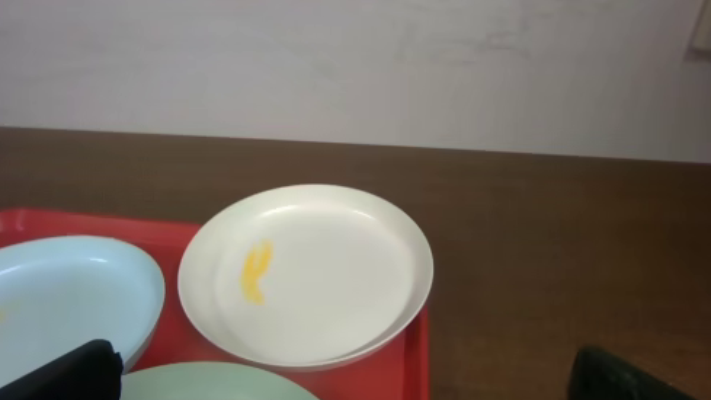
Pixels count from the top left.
The white plate seen at x=306, y=312 sits 13.3 inches from the camera.
The estimated width of the white plate seen at x=306, y=312 is 7.2 inches.
